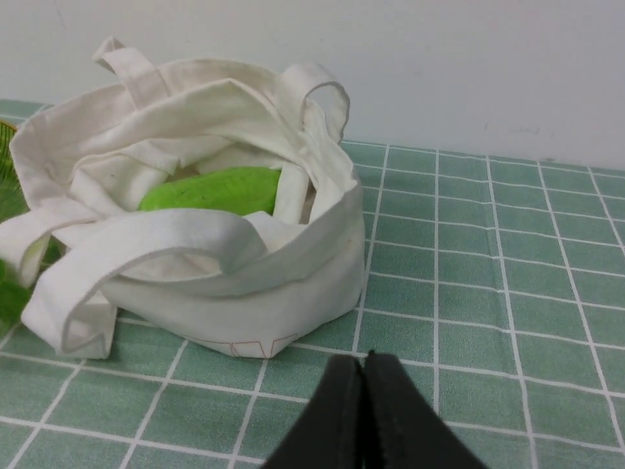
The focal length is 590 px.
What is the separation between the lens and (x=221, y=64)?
418 millimetres

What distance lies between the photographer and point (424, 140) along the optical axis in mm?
600

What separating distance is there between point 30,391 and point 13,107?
0.382 metres

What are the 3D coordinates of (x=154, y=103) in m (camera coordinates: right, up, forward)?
(-0.112, 0.094, 0.428)

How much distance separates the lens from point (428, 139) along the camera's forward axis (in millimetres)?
599

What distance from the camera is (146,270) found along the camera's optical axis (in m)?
0.294

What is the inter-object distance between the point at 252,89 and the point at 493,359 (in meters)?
0.249

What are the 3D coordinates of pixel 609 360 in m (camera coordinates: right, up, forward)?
(0.192, -0.082, 0.378)

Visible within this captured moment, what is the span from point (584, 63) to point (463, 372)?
1.090 ft

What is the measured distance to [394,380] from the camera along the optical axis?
0.093 metres

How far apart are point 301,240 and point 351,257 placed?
6.4 centimetres

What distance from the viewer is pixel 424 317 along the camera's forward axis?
1.291ft

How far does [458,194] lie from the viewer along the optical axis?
0.532m

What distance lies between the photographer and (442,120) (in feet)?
1.913

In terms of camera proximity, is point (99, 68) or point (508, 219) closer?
point (508, 219)

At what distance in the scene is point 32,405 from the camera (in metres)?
0.306

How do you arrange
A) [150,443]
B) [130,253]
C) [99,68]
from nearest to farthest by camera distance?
1. [130,253]
2. [150,443]
3. [99,68]

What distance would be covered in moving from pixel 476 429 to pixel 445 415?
18mm

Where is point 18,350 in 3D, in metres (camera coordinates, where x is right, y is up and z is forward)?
(-0.163, -0.064, 0.334)

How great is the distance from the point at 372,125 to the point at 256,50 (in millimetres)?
134

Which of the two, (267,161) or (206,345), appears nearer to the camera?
(206,345)

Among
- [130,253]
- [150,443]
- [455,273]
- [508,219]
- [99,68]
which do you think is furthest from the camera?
[99,68]

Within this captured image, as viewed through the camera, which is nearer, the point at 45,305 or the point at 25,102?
the point at 45,305
